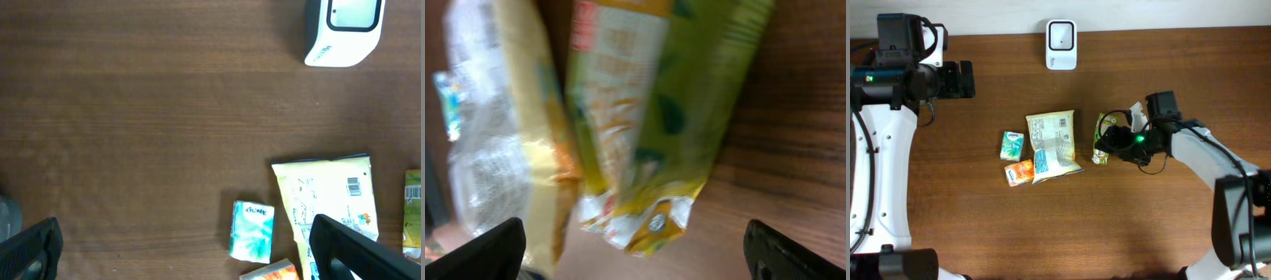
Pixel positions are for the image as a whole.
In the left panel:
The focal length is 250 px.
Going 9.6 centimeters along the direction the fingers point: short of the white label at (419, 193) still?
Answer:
Yes
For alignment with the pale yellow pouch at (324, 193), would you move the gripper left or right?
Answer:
Right
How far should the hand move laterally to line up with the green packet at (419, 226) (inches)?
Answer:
Right 12.4 inches
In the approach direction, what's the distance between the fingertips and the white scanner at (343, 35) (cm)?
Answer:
Around 31.3 centimeters
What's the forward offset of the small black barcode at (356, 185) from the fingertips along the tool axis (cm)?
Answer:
Around 21.4 centimeters
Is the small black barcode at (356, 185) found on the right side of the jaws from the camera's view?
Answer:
Yes
